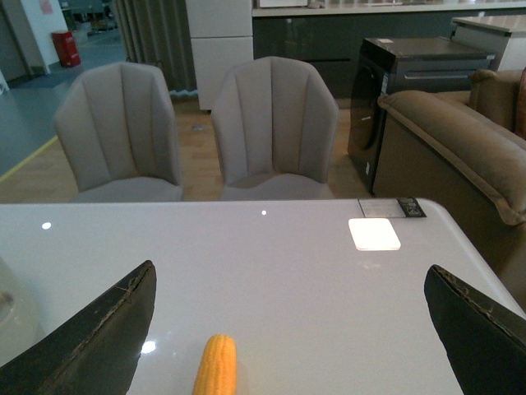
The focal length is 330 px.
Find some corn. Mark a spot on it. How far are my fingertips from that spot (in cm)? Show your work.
Where the fingertips would meet: at (288, 275), depth ≈ 10.0 cm
Corn: at (216, 378), depth ≈ 36.0 cm
Forward = object depth - fingertip depth = 36.0 - 10.0 = 26.0 cm
Right of the fingertips ≈ -5.9 cm
Down from the fingertips ≈ 17.3 cm
Straight-line distance = √(forward² + right² + down²) = √(26.0² + (-5.9)² + 17.3²) = 31.8 cm
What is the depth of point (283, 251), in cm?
63.0
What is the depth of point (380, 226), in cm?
68.9
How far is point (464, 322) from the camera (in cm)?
8.2
